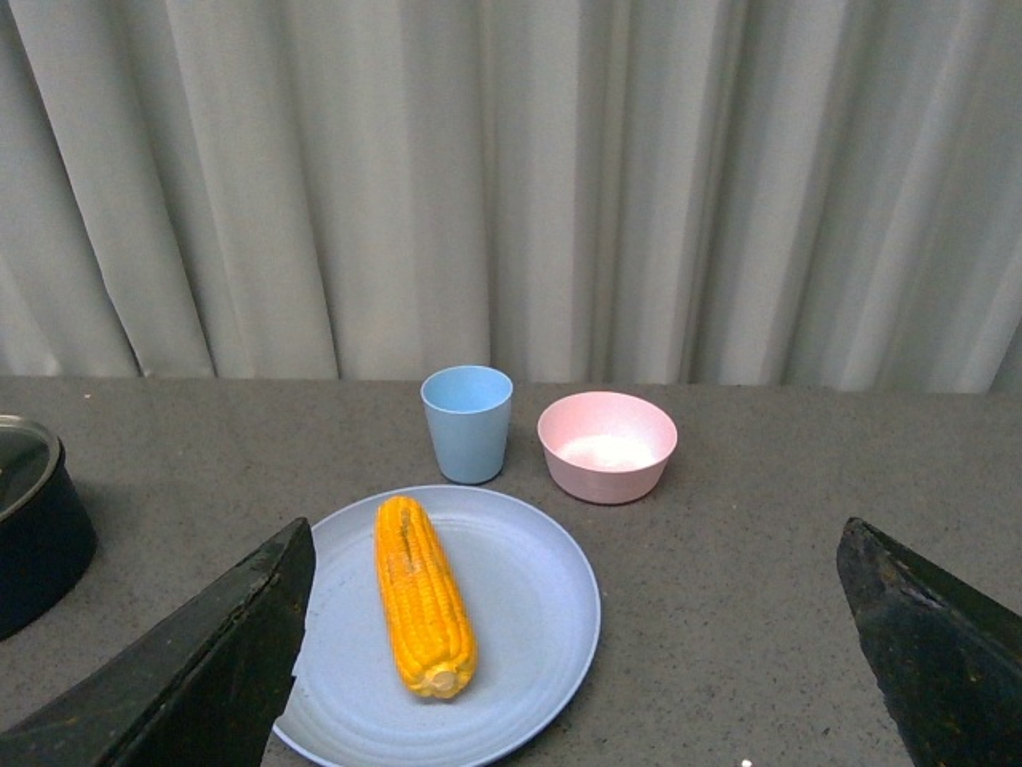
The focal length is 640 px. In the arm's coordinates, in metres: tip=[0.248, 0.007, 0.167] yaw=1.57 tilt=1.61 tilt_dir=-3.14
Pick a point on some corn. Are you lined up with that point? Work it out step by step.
Corn: pixel (423, 608)
Spot straight below the gripper: below the picture
Gap right in the picture ≈ -0.067 m
Gap up in the picture ≈ 0.195 m
Picture right, in the arm's axes = (cos(yaw), sin(yaw)) = (cos(1.57), sin(1.57)) = (0.001, 1.000)
Picture up, in the arm's axes = (-sin(yaw), cos(yaw)) = (-1.000, 0.001)
Move = gap right × picture right + gap up × picture up = -0.067 × (0.001, 1.000) + 0.195 × (-1.000, 0.001) = (-0.195, -0.067) m
Goal = tip + move = (0.248, 0.007) + (-0.195, -0.067) = (0.053, -0.060) m
Distance to move = √((-0.195)² + (-0.067)²) = 0.206 m
Lined up (within 0.02 m)? 0.206 ≥ 0.02, so no
